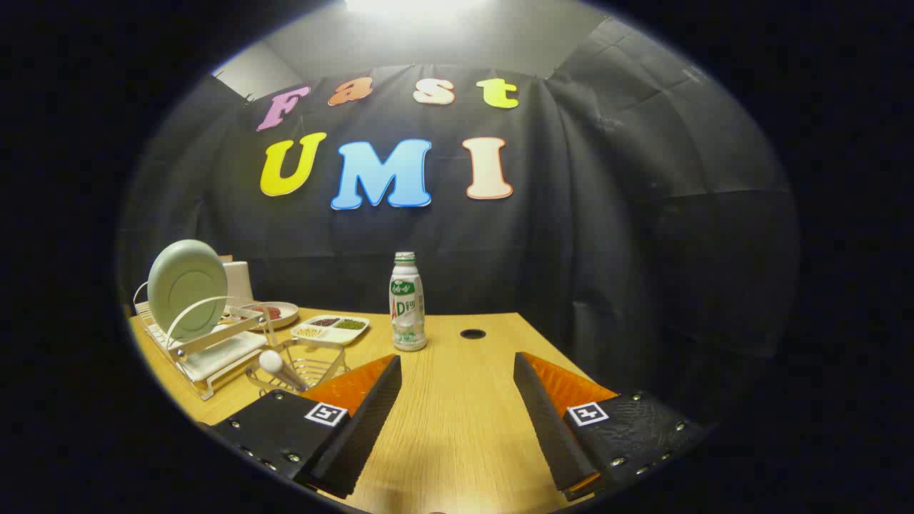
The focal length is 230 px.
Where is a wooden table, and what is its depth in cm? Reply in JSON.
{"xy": [458, 427], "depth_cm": 15.6}
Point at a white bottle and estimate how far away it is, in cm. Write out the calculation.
Position in the image: (408, 303)
Edge pixels: (389, 302), (423, 300)
Apparent size = √((423 - 389)² + (302 - 300)²) = 34 px
Real size ≈ 5.9 cm
Depth = focal length × real size / apparent size = 230 × 5.9 / 34 = 39.9 cm
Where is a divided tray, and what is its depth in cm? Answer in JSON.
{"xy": [333, 330], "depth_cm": 39.3}
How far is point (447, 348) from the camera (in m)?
0.362
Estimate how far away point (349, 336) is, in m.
0.383
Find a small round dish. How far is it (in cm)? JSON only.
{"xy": [275, 313], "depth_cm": 43.8}
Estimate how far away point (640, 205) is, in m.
0.462
